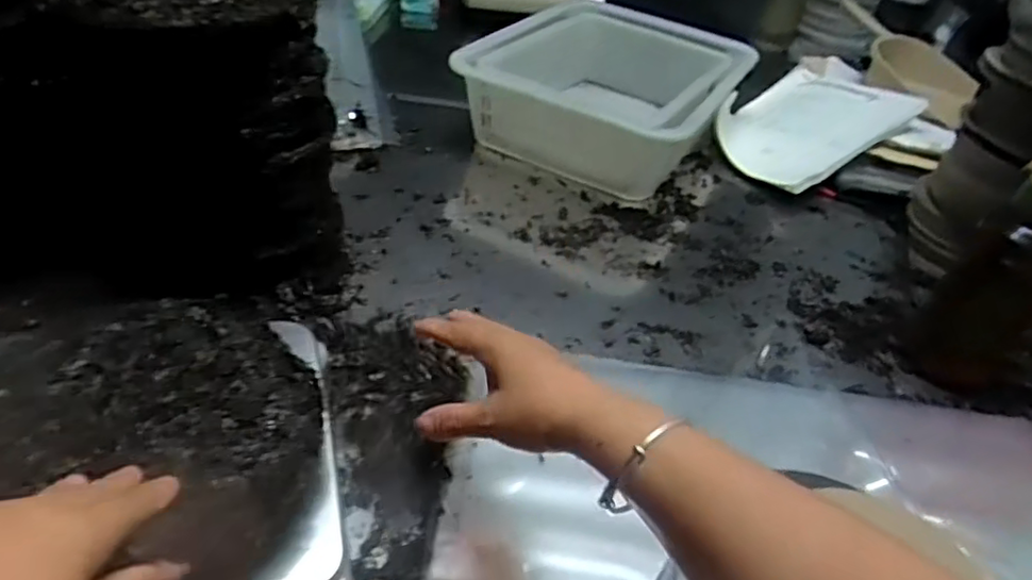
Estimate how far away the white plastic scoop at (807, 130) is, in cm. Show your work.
Edges: (714, 134), (927, 103)
Actual size ≈ 34.5 cm
Size in pixels = √((927 − 714)² + (134 − 103)²) = 215 px
Focal length ≈ 680 px
Distance = focal length × actual size / size in pixels = 680 × 34.5 / 215 = 109.1 cm
